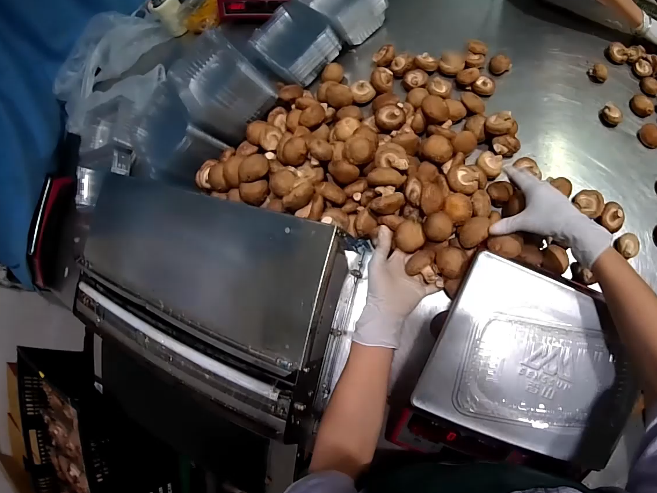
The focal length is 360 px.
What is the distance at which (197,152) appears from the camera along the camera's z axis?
59.8cm

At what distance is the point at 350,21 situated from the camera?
2.005 ft

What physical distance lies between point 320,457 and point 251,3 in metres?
0.928

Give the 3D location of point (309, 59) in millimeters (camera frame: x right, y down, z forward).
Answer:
(-52, -350, 614)

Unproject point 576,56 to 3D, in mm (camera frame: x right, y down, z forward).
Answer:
(491, -407, 531)

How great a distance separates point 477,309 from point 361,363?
16.0cm

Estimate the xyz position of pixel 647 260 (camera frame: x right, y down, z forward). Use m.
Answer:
(0.526, 0.029, 0.420)

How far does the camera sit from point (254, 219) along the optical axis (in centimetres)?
44.7

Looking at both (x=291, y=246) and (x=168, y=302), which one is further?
(x=168, y=302)

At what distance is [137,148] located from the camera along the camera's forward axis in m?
0.621

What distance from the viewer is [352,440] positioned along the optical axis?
1.247ft

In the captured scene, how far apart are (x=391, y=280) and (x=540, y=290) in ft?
0.640

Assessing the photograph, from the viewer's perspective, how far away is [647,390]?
24.7cm

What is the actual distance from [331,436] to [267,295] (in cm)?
18.6

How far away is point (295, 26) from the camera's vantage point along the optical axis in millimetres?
622

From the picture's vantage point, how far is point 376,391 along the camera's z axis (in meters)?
0.418

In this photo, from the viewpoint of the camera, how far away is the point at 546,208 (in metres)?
0.379

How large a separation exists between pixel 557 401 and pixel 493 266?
19.8 cm

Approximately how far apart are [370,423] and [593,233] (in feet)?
1.162
